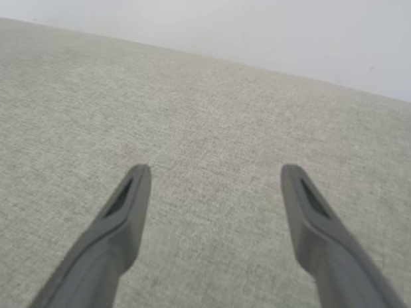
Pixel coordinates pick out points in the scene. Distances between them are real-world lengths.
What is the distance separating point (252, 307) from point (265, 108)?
0.156 m

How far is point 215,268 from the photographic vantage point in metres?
0.129

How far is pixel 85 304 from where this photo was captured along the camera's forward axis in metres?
0.065

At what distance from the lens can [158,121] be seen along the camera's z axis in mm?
216

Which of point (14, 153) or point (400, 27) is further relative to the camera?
point (400, 27)

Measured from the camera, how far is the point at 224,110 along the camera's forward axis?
237mm

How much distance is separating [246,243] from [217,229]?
14 mm

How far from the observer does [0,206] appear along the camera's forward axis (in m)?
0.152

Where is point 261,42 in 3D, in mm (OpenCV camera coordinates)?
(85, -172, 498)

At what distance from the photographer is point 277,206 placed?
0.158m

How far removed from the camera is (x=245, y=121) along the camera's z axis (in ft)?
0.731

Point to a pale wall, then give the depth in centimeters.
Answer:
(286,0), 45.3 centimeters

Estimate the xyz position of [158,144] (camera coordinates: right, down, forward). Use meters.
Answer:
(-0.029, -0.006, 0.196)

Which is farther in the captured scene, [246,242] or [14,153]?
[14,153]

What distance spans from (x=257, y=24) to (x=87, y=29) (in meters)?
0.350

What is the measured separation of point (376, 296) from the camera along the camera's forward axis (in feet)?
0.202

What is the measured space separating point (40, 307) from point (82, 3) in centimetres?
66.5

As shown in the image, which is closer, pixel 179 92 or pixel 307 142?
pixel 307 142
